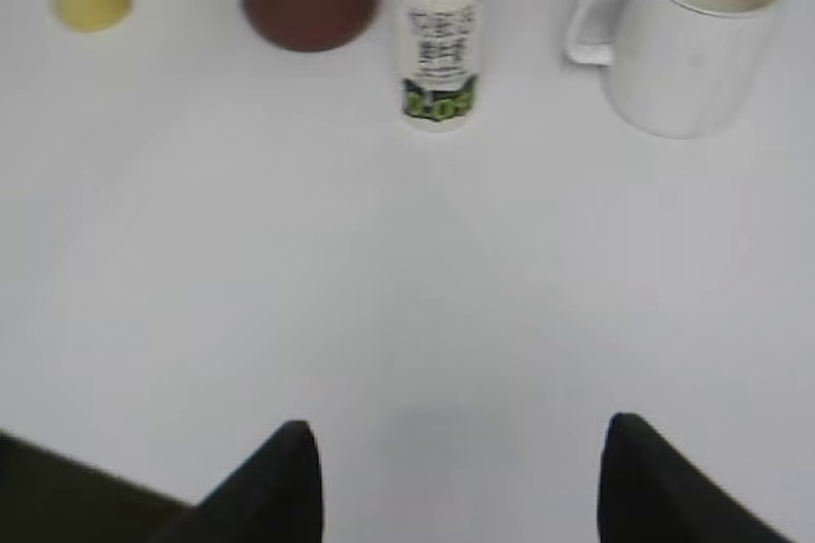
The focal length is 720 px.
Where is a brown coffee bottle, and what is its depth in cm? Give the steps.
Location: (301, 25)
Opposite edges: (254, 25), (366, 25)
Size in the image = 366 − 254 = 112 px
Real size ≈ 6.8 cm
Distance from the camera = focal length × real size / size in the image = 720 × 6.8 / 112 = 43.7 cm
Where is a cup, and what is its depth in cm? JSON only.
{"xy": [680, 59], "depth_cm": 38.1}
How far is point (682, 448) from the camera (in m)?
0.340
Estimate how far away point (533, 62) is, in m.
0.455
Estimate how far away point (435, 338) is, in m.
0.364
